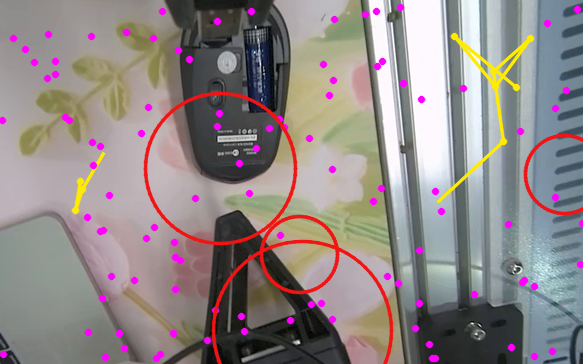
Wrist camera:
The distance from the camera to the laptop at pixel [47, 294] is 25 cm.
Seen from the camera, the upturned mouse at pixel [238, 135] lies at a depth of 21 cm.
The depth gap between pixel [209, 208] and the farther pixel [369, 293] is 4 cm.
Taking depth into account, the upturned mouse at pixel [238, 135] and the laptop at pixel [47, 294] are 19 cm apart.
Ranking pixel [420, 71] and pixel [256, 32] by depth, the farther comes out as pixel [420, 71].
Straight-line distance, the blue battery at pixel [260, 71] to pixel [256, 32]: 2 cm.
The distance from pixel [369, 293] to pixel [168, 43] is 22 cm.
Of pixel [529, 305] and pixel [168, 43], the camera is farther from pixel [529, 305].
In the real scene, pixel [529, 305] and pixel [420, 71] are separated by 19 cm, point to point.
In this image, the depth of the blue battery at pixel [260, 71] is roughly 20 cm.
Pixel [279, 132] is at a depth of 22 cm.
